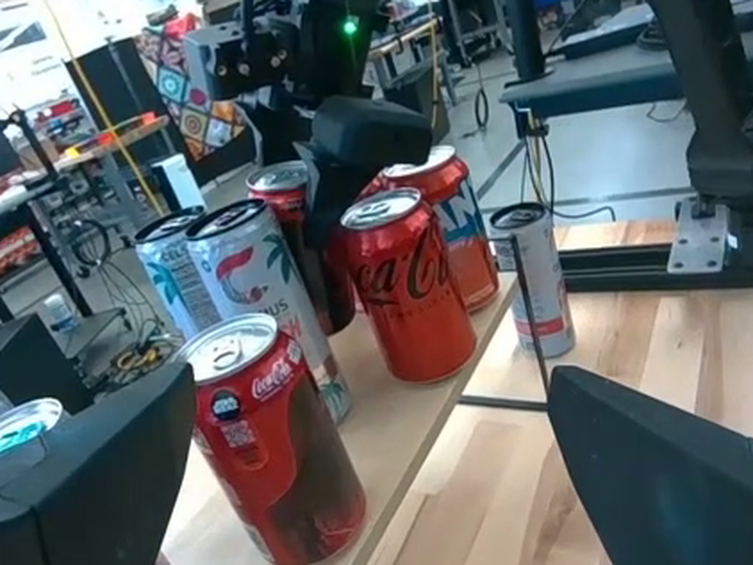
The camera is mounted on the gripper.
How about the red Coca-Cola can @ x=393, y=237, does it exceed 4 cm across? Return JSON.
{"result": true}
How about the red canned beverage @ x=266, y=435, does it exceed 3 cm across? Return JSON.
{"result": true}
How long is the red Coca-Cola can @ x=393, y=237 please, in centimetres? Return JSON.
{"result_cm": 13.0}
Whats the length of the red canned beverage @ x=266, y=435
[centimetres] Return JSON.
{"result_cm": 12.7}
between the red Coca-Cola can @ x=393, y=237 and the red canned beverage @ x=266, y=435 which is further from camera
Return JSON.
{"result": "red Coca-Cola can"}
